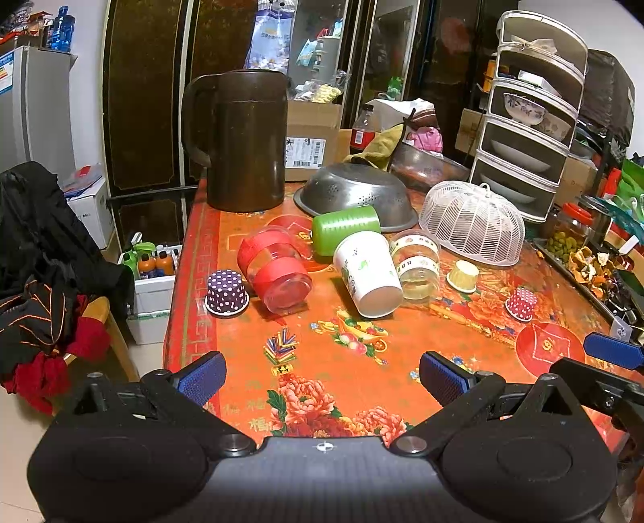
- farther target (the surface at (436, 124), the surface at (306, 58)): The surface at (306, 58).
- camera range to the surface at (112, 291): 77.7 centimetres.
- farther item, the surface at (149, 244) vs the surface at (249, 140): The surface at (149, 244).
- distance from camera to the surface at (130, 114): 76.8 centimetres.
